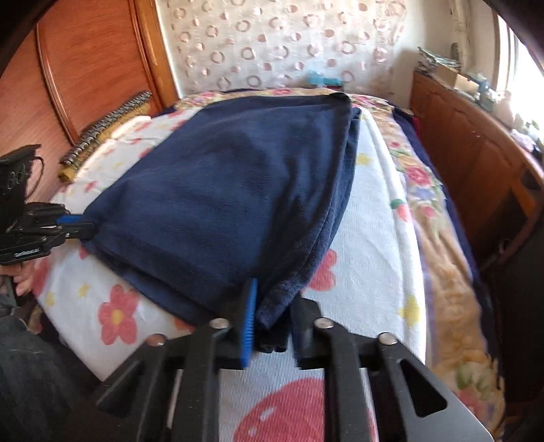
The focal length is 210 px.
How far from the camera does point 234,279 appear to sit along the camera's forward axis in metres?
0.117

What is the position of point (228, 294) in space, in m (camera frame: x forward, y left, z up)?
(0.113, 0.022, -0.035)

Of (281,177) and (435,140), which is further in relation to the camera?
(435,140)

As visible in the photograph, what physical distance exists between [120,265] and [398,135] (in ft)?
3.299

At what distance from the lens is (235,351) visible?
65mm

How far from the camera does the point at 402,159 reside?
0.613 m

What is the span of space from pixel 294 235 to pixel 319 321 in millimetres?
57

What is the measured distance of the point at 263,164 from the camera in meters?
0.157

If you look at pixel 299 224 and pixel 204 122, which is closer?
pixel 299 224

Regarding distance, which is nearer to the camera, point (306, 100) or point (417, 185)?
point (306, 100)

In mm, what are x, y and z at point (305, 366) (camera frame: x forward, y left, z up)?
(64, -13, -49)

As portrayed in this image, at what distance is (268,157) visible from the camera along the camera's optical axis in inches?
6.27

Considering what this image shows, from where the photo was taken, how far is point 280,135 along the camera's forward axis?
0.598 feet

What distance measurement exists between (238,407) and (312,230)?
0.110 meters

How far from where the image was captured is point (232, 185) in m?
0.151

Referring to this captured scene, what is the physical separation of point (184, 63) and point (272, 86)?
99.1 centimetres

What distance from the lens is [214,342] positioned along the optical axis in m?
0.065
